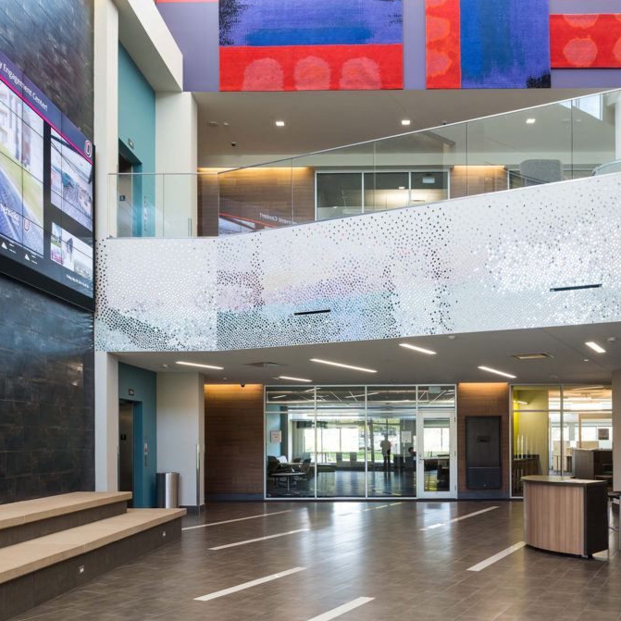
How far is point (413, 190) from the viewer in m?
10.9

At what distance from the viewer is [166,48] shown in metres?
14.5

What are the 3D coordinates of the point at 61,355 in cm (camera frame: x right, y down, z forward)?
(-340, 63, 1101)

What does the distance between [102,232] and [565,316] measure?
7146mm

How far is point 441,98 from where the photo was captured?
15689 mm

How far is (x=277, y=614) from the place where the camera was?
6.71 m

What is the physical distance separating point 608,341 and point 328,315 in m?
4.10

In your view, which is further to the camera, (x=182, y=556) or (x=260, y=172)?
(x=260, y=172)

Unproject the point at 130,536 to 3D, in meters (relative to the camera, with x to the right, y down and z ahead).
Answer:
(-2.19, 2.77, 9.72)

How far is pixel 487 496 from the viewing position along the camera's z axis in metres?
18.7

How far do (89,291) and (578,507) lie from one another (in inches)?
301

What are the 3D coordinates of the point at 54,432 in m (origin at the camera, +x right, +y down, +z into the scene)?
(-3.35, 1.61, 10.52)

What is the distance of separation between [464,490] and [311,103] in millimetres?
9744

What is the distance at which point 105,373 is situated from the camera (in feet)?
40.3

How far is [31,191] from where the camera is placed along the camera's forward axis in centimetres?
995

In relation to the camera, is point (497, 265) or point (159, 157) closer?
point (497, 265)

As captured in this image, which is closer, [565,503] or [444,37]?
[565,503]

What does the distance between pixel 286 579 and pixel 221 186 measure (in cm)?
662

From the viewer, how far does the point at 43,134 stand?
10.3 m

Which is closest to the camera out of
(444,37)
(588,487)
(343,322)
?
(588,487)

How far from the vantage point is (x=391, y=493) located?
18.8m

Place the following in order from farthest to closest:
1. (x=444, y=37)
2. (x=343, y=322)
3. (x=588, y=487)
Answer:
(x=444, y=37)
(x=343, y=322)
(x=588, y=487)

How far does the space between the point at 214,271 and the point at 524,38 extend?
25.6ft
